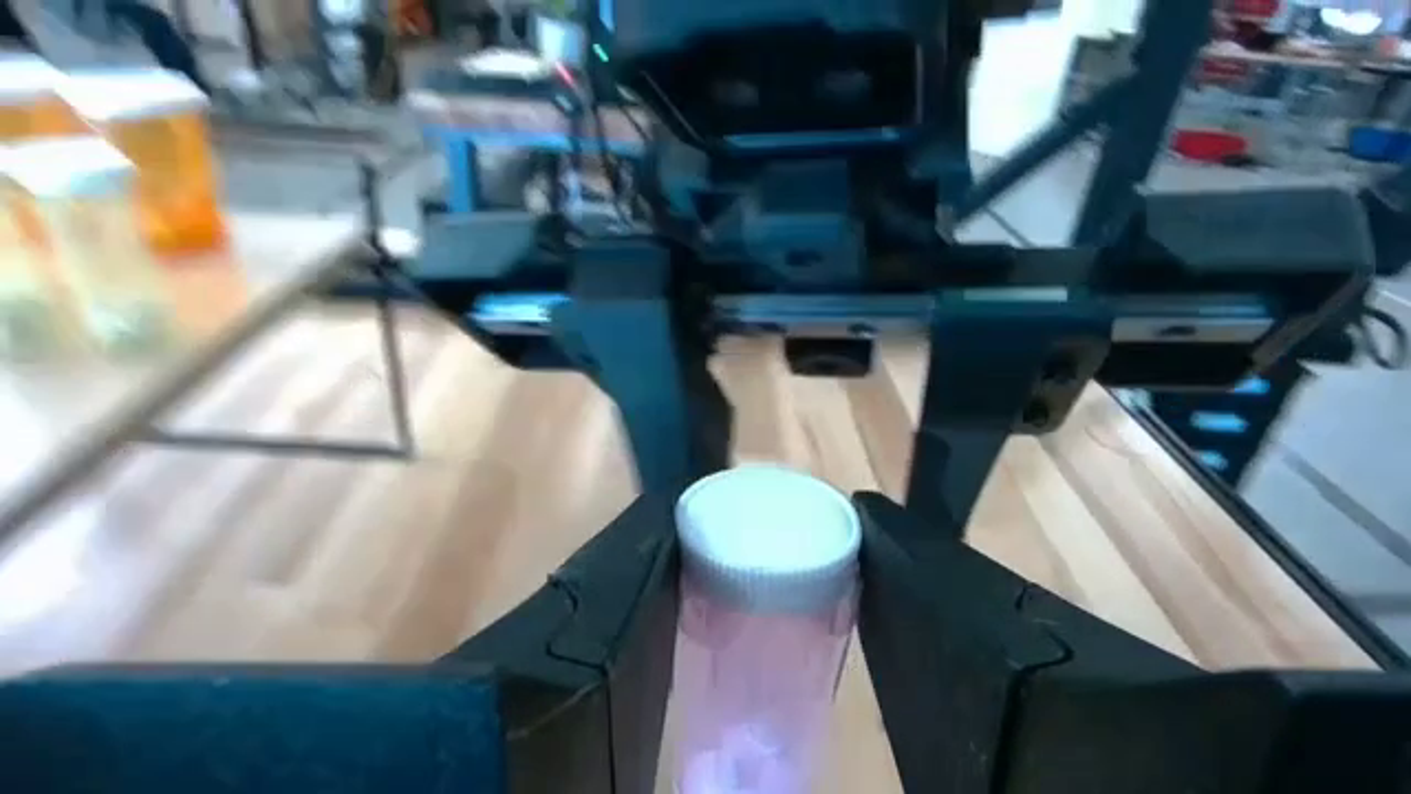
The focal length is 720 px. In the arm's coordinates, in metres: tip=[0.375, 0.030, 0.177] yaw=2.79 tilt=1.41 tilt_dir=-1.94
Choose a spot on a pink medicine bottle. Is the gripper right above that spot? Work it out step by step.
Pink medicine bottle: pixel (759, 640)
Going straight down, the gripper lands at: (775, 527)
Offset right in the image: about -0.003 m
Offset up in the image: about -0.018 m
Image right, in the arm's axes = (cos(yaw), sin(yaw)) = (cos(2.79), sin(2.79)) = (-0.939, 0.344)
Image up, in the arm's axes = (-sin(yaw), cos(yaw)) = (-0.344, -0.939)
Move = offset right * image right + offset up * image up = -0.003 * (-0.939, 0.344) + (-0.018) * (-0.344, -0.939) = (0.009, 0.016) m
Goal = tip + move = (0.375, 0.030) + (0.009, 0.016) = (0.384, 0.046) m
Length of the move = sqrt(0.009^2 + 0.016^2) = 0.018 m
Lined up (within 0.02 m)? 0.018 < 0.02, so yes
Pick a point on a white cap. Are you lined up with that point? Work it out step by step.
White cap: pixel (768, 537)
Going straight down, the gripper lands at: (775, 527)
Offset right in the image: about -0.003 m
Offset up in the image: about -0.011 m
Image right, in the arm's axes = (cos(yaw), sin(yaw)) = (cos(2.79), sin(2.79)) = (-0.939, 0.344)
Image up, in the arm's axes = (-sin(yaw), cos(yaw)) = (-0.344, -0.939)
Move = offset right * image right + offset up * image up = -0.003 * (-0.939, 0.344) + (-0.011) * (-0.344, -0.939) = (0.007, 0.009) m
Goal = tip + move = (0.375, 0.030) + (0.007, 0.009) = (0.382, 0.039) m
Length of the move = sqrt(0.007^2 + 0.009^2) = 0.011 m
Lined up (within 0.02 m)? 0.011 < 0.02, so yes
